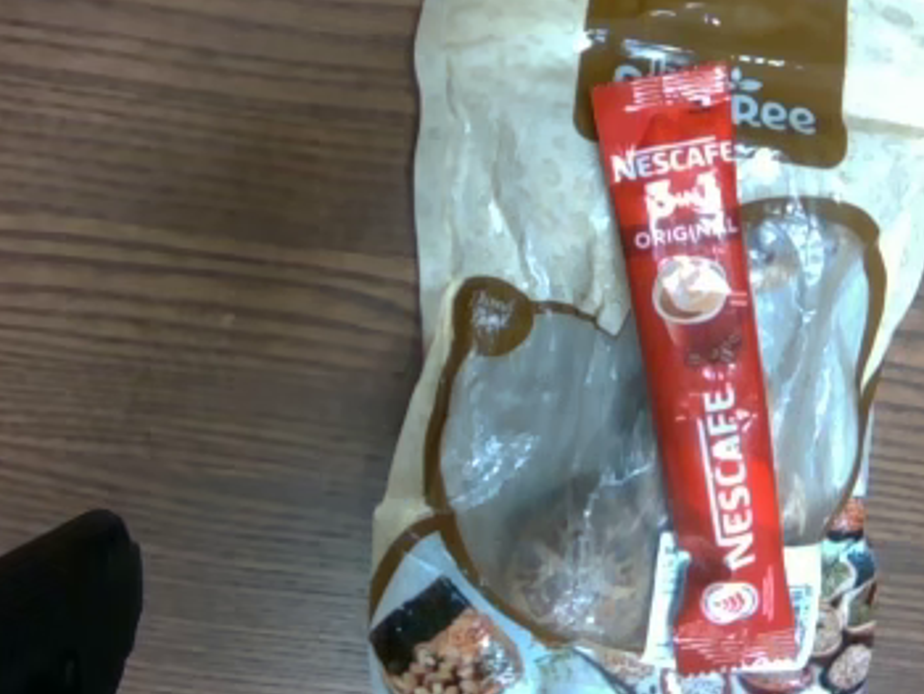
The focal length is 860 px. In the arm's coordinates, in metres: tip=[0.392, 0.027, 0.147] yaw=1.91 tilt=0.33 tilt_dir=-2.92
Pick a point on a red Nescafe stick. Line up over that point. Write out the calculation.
Red Nescafe stick: pixel (663, 114)
Going straight down, the gripper lands at: (554, 321)
Offset right in the picture ≈ 0.026 m
Offset up in the picture ≈ 0.053 m
Picture right, in the arm's axes = (cos(yaw), sin(yaw)) = (cos(1.91), sin(1.91)) = (-0.333, 0.943)
Picture up, in the arm's axes = (-sin(yaw), cos(yaw)) = (-0.943, -0.333)
Move = offset right × picture right + offset up × picture up = 0.026 × (-0.333, 0.943) + 0.053 × (-0.943, -0.333) = (-0.059, 0.007) m
New position = tip + move = (0.392, 0.027) + (-0.059, 0.007) = (0.333, 0.034) m
Distance to move = √((-0.059)² + 0.007²) = 0.059 m
Already lined up (within 0.02 m)? 0.059 ≥ 0.02, so no
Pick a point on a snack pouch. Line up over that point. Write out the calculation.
Snack pouch: pixel (582, 1)
Going straight down, the gripper lands at: (554, 321)
Offset right in the picture ≈ 0.007 m
Offset up in the picture ≈ 0.082 m
Picture right, in the arm's axes = (cos(yaw), sin(yaw)) = (cos(1.91), sin(1.91)) = (-0.333, 0.943)
Picture up, in the arm's axes = (-sin(yaw), cos(yaw)) = (-0.943, -0.333)
Move = offset right × picture right + offset up × picture up = 0.007 × (-0.333, 0.943) + 0.082 × (-0.943, -0.333) = (-0.080, -0.021) m
New position = tip + move = (0.392, 0.027) + (-0.080, -0.021) = (0.312, 0.006) m
Distance to move = √((-0.080)² + (-0.021)²) = 0.083 m
Already lined up (within 0.02 m)? 0.083 ≥ 0.02, so no
